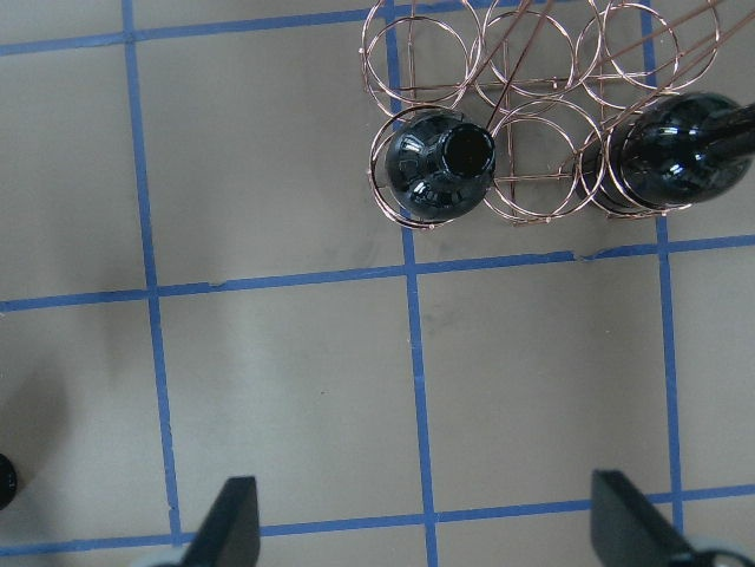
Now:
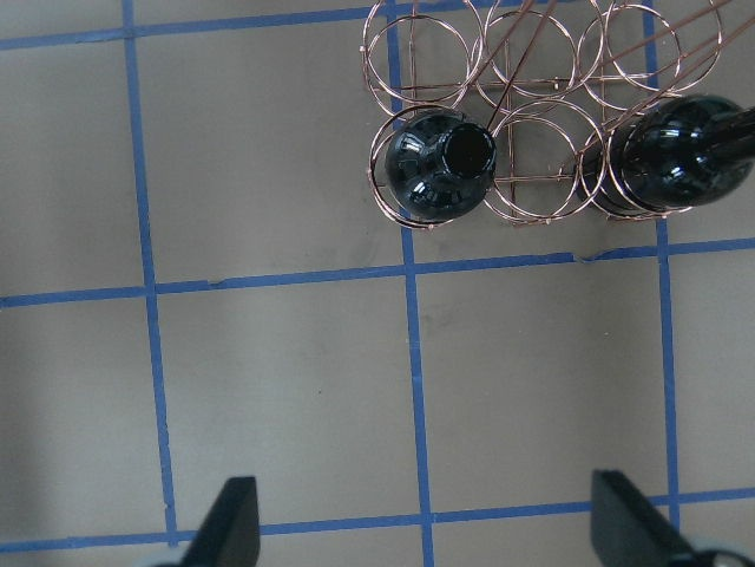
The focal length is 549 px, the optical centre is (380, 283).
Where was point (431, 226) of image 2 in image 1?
[431, 226]
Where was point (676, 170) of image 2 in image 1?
[675, 168]
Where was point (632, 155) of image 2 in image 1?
[632, 153]
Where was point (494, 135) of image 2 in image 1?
[494, 134]
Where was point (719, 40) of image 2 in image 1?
[716, 38]
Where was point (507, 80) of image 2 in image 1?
[506, 80]
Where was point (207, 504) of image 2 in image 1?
[210, 506]
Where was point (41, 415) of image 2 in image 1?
[45, 418]
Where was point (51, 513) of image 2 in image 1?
[55, 516]
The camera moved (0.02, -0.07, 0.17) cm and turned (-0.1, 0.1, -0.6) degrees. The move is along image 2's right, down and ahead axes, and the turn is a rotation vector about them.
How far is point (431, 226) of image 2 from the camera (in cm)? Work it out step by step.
Same point in image 1: (431, 226)
Lens distortion: small
Without the rotation = (431, 226) rotated by (0.1, -0.1, 0.6) degrees = (431, 226)
Parallax in x = 431 - 431 = 0 px, too small to triangulate
Estimated depth ≈ 49.7 cm
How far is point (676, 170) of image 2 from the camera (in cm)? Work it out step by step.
Same point in image 1: (675, 168)
Lens distortion: small
Without the rotation = (675, 168) rotated by (0.1, -0.1, 0.6) degrees = (675, 170)
Parallax in x = 675 - 676 = -1 px, too small to triangulate
Estimated depth ≈ 34.6 cm
